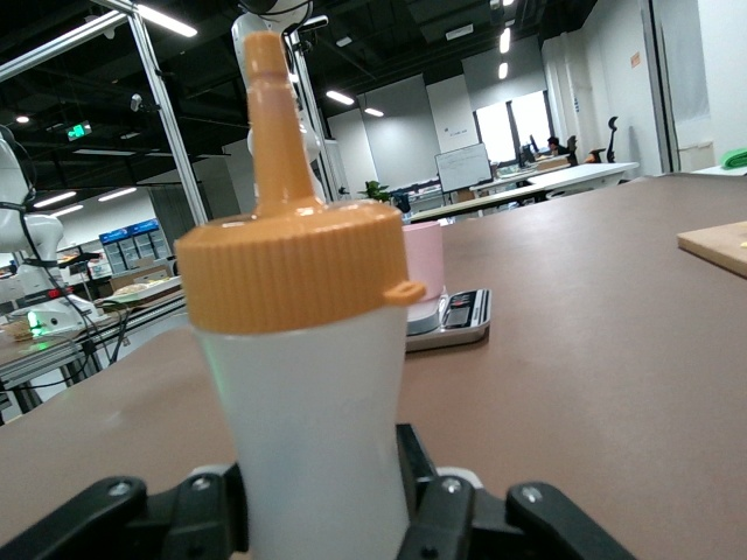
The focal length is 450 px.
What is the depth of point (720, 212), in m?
0.739
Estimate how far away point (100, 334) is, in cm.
141.1
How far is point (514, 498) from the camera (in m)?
0.106
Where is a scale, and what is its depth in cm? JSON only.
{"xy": [455, 320], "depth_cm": 47.1}
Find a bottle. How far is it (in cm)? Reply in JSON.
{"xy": [299, 291], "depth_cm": 9.5}
